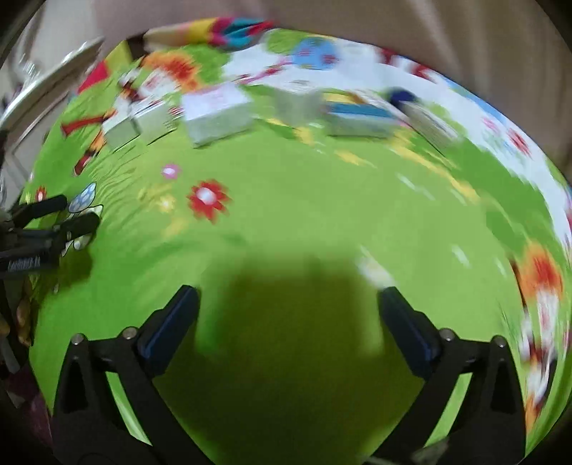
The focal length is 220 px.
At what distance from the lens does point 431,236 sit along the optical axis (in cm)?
13.6

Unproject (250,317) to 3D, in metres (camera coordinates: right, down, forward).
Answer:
(-0.021, 0.050, 0.109)

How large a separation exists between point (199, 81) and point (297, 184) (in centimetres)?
29.5

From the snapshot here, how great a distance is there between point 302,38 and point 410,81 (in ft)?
0.761

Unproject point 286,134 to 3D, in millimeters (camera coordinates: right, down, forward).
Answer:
(-2, -87, 204)

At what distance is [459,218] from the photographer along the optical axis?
146mm

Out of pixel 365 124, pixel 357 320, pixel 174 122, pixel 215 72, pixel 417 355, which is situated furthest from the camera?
pixel 215 72

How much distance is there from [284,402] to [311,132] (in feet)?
0.716

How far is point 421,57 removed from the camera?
233 millimetres

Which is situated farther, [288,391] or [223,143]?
[223,143]

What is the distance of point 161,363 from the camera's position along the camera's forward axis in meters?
0.065

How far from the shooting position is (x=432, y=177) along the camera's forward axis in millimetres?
172

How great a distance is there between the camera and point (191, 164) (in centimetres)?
18.0

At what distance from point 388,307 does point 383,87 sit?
335 millimetres

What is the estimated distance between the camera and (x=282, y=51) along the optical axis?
1.149 ft

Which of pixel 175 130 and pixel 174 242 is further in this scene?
pixel 175 130

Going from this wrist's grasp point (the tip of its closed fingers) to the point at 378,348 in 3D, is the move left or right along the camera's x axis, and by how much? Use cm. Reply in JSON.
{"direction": "right", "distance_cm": 4.7}

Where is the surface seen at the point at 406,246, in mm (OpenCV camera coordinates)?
(78, 15, 132)

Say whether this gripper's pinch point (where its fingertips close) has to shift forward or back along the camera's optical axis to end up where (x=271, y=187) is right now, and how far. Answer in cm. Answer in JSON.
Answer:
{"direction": "forward", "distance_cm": 3.2}

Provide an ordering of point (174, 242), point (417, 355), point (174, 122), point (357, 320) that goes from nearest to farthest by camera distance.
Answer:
point (417, 355) → point (357, 320) → point (174, 242) → point (174, 122)

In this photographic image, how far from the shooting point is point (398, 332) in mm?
84

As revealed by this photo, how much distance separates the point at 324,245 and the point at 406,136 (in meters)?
0.178

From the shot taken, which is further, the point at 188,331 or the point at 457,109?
the point at 457,109

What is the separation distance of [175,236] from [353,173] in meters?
0.144

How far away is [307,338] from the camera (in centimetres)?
10.2

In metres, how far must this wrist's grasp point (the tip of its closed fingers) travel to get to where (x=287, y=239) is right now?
0.028

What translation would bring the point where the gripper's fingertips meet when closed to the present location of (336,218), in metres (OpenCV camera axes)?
(0.031, -0.040, 0.016)
